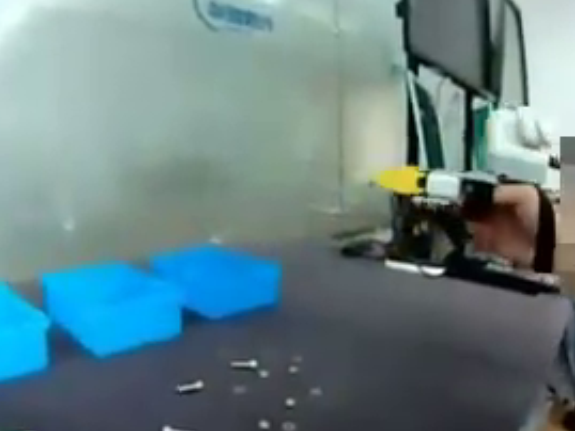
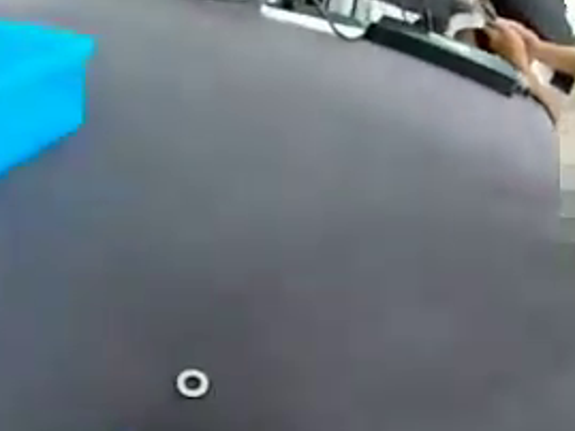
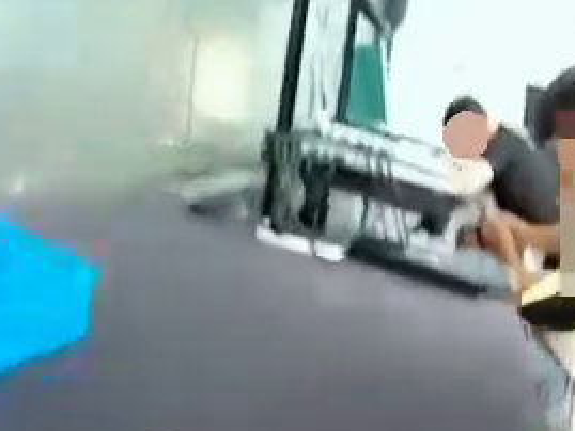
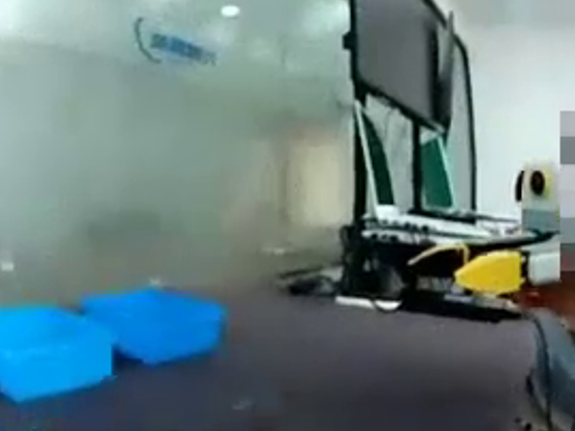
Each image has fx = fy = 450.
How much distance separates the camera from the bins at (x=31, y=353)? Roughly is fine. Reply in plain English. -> Seen from the camera, the bins at (x=31, y=353) lie at a depth of 33 centimetres.
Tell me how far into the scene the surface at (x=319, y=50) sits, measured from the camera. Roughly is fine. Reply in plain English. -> From where the picture was taken, the surface at (x=319, y=50) is about 145 centimetres away.
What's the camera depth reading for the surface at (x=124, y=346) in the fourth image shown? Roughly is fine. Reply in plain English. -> The camera sees the surface at (x=124, y=346) in the fourth image shown at a depth of 48 centimetres.
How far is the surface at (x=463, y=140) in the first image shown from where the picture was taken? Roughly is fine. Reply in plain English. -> The distance from the camera to the surface at (x=463, y=140) in the first image shown is 152 centimetres.
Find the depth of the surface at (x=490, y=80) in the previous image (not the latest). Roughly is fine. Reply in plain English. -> The surface at (x=490, y=80) in the previous image (not the latest) is at a depth of 334 centimetres.
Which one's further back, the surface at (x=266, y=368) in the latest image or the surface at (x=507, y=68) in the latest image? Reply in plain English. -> For the surface at (x=266, y=368) in the latest image versus the surface at (x=507, y=68) in the latest image, the deeper object is the surface at (x=507, y=68) in the latest image.
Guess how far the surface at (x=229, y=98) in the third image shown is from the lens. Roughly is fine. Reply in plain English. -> The picture puts the surface at (x=229, y=98) in the third image shown at a depth of 117 centimetres.
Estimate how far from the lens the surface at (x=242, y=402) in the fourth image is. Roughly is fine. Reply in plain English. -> The surface at (x=242, y=402) in the fourth image sits 38 centimetres from the camera.
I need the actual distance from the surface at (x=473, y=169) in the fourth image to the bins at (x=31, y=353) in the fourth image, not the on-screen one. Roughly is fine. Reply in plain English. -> Straight-line distance, the surface at (x=473, y=169) in the fourth image to the bins at (x=31, y=353) in the fourth image: 395 centimetres.
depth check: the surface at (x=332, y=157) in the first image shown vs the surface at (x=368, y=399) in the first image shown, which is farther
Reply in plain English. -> Of the surface at (x=332, y=157) in the first image shown and the surface at (x=368, y=399) in the first image shown, the one sitting further away is the surface at (x=332, y=157) in the first image shown.
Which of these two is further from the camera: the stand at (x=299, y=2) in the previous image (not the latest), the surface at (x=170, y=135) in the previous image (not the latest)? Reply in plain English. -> When the stand at (x=299, y=2) in the previous image (not the latest) and the surface at (x=170, y=135) in the previous image (not the latest) are compared by camera distance, the farther is the surface at (x=170, y=135) in the previous image (not the latest).
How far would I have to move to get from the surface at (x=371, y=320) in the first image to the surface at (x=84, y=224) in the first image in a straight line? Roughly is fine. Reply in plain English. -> The vector from the surface at (x=371, y=320) in the first image to the surface at (x=84, y=224) in the first image has a length of 51 centimetres.
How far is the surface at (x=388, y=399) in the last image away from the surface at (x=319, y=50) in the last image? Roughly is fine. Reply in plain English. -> Measured in 3D, the distance from the surface at (x=388, y=399) in the last image to the surface at (x=319, y=50) in the last image is 127 centimetres.
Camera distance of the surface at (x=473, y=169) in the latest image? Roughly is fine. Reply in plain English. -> The surface at (x=473, y=169) in the latest image is at a depth of 377 centimetres.
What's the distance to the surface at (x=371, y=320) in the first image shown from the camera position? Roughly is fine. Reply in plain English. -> As far as I can tell, the surface at (x=371, y=320) in the first image shown is 56 centimetres from the camera.
